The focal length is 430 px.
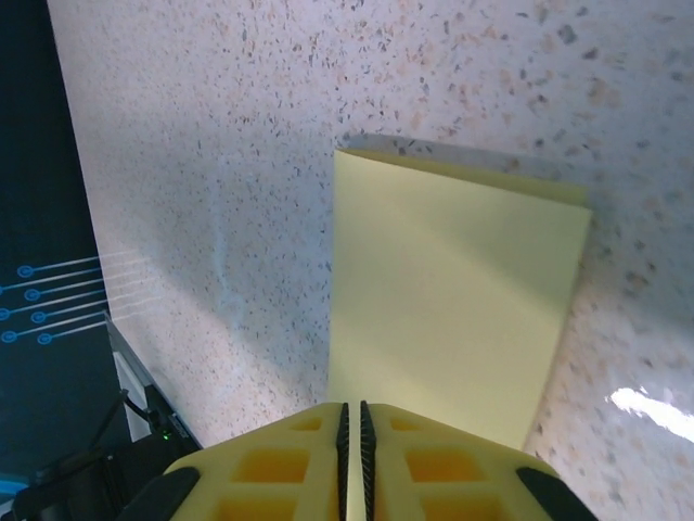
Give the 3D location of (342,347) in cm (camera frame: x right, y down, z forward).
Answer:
(-0.3, 3.9, 19.8)

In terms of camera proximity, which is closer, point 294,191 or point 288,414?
point 294,191

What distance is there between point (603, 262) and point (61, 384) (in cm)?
79.5

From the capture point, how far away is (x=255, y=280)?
25.2 cm

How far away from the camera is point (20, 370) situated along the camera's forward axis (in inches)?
24.73

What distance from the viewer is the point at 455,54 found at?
0.401 feet

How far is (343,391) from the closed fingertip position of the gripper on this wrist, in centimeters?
11.6

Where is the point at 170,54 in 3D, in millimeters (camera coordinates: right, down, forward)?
(-114, -135, 270)

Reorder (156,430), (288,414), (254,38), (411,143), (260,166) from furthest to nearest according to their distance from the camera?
(156,430), (288,414), (260,166), (254,38), (411,143)

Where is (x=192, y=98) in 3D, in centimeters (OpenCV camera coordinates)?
(-9.6, -10.2, 25.9)

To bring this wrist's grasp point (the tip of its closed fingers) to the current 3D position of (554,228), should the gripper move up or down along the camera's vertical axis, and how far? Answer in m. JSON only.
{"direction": "up", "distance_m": 0.044}

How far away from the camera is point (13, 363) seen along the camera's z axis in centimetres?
62.0

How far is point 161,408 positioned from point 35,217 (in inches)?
13.07

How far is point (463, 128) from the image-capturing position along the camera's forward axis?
0.413ft

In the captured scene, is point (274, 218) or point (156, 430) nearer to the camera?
point (274, 218)

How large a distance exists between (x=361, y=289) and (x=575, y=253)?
0.087 m

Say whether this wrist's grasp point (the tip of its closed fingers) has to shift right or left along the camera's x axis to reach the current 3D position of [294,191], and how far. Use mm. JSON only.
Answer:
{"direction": "left", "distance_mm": 27}

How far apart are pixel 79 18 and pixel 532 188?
48.5 cm

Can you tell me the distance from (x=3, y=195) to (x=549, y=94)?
0.682 m

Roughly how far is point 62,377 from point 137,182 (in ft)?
1.511

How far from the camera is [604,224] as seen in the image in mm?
103

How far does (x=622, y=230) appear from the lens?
10.0 centimetres

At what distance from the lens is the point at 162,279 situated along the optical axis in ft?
1.296

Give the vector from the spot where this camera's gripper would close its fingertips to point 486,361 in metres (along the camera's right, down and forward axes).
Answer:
(0.043, -0.003, 0.045)

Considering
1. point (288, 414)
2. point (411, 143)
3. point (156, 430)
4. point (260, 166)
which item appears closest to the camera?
point (411, 143)

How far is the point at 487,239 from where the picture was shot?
0.418ft

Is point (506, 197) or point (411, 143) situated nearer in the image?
point (506, 197)
